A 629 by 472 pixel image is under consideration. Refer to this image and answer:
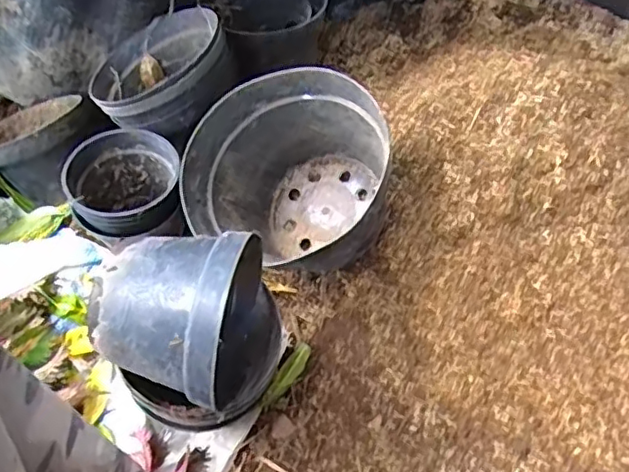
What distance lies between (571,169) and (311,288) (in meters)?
0.326

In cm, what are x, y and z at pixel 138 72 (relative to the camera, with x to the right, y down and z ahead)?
(-23.7, -22.0, 81.5)

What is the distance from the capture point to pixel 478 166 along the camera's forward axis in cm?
66.6

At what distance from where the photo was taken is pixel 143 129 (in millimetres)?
721

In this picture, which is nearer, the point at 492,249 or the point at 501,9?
the point at 492,249

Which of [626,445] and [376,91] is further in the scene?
[376,91]

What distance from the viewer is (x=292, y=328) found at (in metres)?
0.715

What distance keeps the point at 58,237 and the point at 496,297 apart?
528mm

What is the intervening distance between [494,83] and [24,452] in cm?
59.2

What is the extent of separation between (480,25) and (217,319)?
0.785 m

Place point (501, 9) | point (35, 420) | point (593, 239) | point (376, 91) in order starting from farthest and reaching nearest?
point (501, 9), point (376, 91), point (593, 239), point (35, 420)

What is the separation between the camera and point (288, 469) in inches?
24.99

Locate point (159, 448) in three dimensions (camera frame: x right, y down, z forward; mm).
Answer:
(-147, 202, 576)

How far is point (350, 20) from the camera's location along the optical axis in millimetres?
1003

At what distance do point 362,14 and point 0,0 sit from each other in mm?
534

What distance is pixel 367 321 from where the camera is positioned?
0.722m

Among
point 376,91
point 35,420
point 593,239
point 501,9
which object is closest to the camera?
point 35,420

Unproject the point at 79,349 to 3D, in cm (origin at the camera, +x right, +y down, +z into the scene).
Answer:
(-25.6, 12.4, 66.1)

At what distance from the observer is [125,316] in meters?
0.449

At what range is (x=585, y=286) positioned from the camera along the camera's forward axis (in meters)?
0.662

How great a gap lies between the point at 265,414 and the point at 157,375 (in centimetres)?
23.1

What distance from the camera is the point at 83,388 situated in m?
0.611
